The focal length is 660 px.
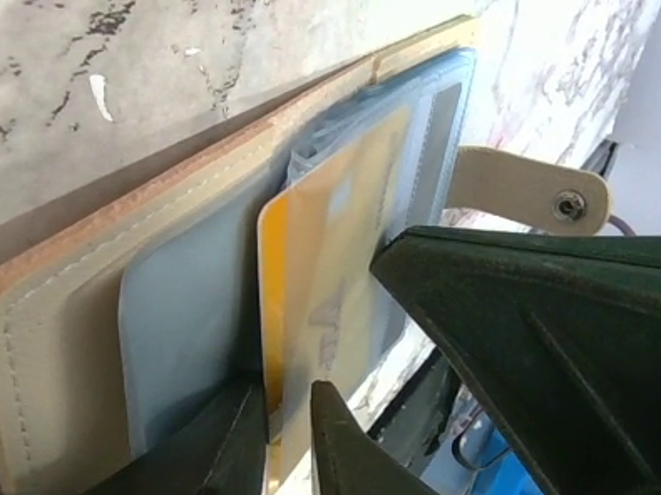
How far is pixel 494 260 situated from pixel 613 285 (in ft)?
0.08

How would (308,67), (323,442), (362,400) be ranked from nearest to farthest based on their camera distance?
1. (323,442)
2. (308,67)
3. (362,400)

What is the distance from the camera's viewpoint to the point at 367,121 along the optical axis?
0.13 meters

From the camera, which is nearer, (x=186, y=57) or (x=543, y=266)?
(x=186, y=57)

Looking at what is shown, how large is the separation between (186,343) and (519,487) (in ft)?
2.55

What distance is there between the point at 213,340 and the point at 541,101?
0.25 metres

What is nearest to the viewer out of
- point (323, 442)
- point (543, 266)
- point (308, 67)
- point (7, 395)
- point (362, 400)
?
point (7, 395)

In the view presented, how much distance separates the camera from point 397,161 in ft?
0.51

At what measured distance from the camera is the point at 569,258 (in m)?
0.15

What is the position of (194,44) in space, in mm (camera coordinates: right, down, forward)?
(-19, -29, 95)

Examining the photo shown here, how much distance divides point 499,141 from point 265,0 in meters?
0.19

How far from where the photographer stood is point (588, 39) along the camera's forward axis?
359mm

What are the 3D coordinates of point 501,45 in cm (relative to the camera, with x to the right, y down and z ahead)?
(5.7, -6.6, 22.7)

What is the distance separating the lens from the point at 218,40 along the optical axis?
100 millimetres

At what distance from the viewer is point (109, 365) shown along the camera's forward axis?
9.2 cm

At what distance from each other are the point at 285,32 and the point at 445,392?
323mm

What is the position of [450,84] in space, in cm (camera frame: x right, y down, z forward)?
(3.0, -4.1, 17.1)

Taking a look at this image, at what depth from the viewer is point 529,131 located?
320 mm

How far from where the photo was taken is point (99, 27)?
7.9cm

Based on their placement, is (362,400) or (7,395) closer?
(7,395)

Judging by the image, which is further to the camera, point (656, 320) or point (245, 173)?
point (656, 320)

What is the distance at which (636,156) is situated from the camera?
0.68m

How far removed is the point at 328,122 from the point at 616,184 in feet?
2.15
